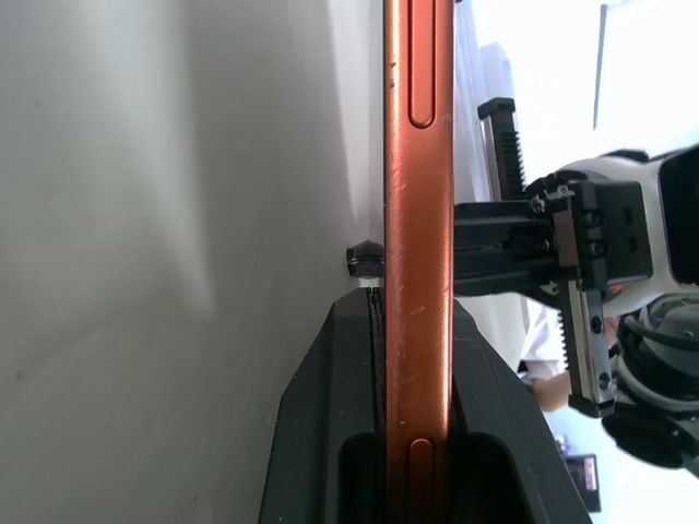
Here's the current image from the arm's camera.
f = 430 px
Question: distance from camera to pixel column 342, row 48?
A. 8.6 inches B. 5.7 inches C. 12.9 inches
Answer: B

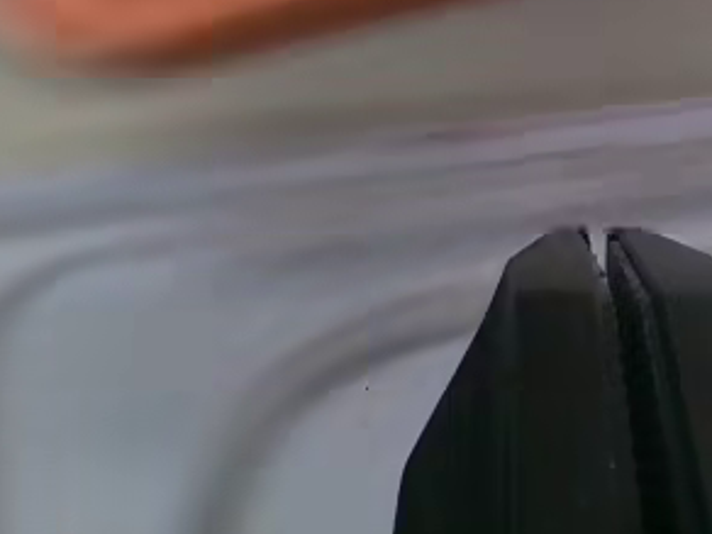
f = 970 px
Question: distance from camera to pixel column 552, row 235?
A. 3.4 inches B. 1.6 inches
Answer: A

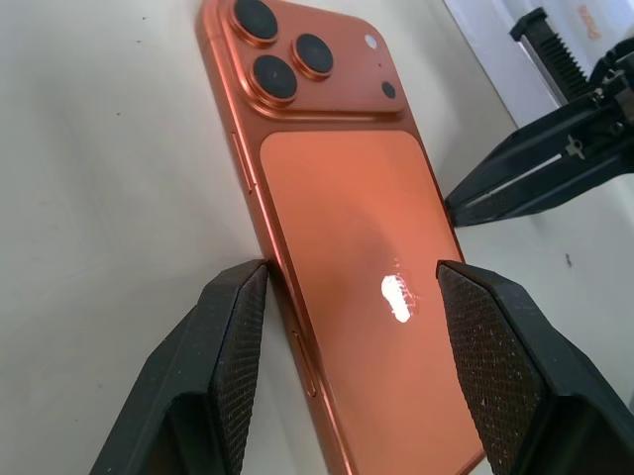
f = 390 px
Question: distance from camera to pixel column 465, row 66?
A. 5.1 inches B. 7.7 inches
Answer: B

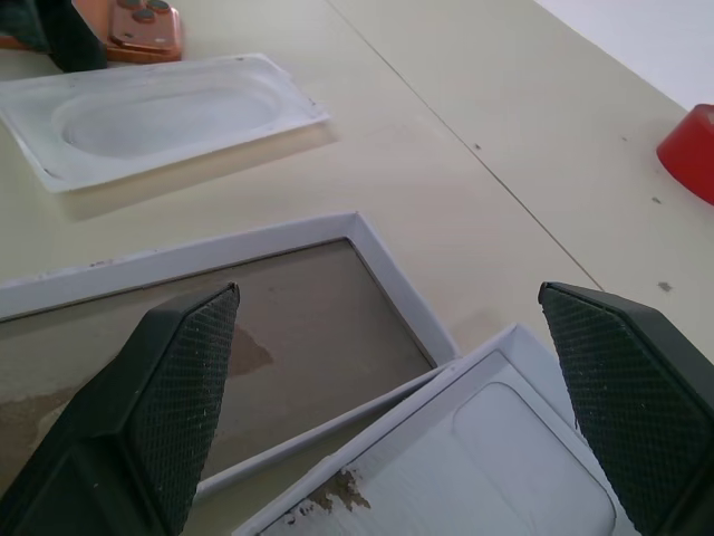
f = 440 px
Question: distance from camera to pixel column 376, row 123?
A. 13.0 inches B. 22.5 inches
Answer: A

